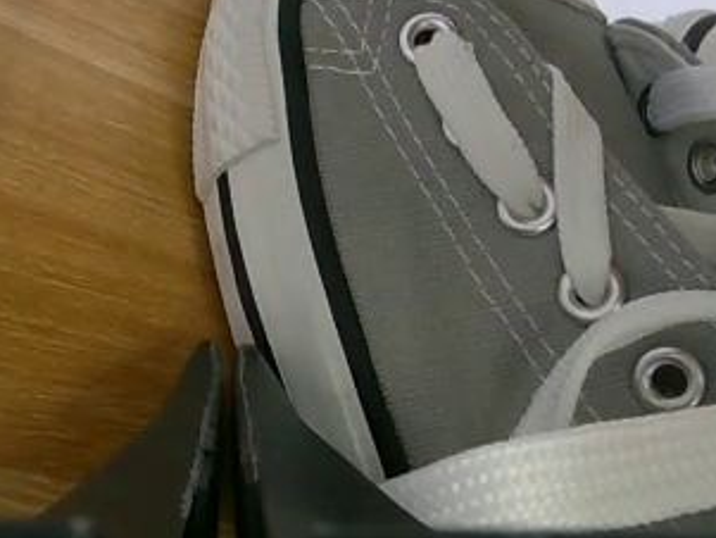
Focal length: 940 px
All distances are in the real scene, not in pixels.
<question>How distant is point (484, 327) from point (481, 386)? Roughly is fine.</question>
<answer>1 cm or so.</answer>
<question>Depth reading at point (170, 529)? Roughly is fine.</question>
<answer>Roughly 8 cm from the viewpoint.</answer>
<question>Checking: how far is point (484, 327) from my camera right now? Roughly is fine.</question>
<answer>I'd say 14 cm.</answer>
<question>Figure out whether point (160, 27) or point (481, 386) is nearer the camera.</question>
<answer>It looks like point (481, 386) is nearer.</answer>
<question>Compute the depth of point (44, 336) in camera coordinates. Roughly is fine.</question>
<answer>14 cm from the camera.</answer>
